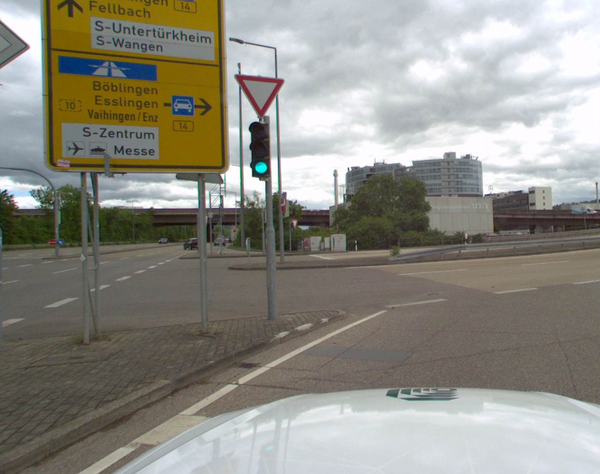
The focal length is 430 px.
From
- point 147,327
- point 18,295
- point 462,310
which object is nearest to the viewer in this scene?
point 462,310

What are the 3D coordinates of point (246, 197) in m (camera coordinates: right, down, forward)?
(-6.27, -5.24, 61.15)

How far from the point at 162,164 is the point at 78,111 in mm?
1226

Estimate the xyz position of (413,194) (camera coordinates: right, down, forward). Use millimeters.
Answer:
(20822, -7719, 75969)

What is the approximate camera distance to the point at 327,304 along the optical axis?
9919 millimetres

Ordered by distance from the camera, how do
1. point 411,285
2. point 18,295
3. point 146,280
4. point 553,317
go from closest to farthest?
point 553,317 → point 411,285 → point 18,295 → point 146,280

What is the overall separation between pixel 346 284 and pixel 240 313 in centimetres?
438

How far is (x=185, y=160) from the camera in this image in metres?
7.05

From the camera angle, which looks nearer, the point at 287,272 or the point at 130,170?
the point at 130,170

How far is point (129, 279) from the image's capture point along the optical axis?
18.2 metres

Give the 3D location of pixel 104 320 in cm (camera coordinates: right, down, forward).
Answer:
(-345, 154, 945)

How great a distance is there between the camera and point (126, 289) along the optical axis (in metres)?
15.0

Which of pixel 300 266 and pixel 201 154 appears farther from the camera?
pixel 300 266

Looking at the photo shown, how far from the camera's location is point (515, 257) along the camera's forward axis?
69.9 ft

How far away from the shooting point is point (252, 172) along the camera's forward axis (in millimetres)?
7429

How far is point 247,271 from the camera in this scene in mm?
19612

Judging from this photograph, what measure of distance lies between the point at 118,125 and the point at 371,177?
74.3 metres

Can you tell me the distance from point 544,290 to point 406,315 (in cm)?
454

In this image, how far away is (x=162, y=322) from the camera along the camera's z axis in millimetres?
9020

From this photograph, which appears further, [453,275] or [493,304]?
[453,275]

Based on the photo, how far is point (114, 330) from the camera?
27.8 ft

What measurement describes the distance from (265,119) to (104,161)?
2.44 meters

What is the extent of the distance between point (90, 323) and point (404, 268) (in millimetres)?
11973
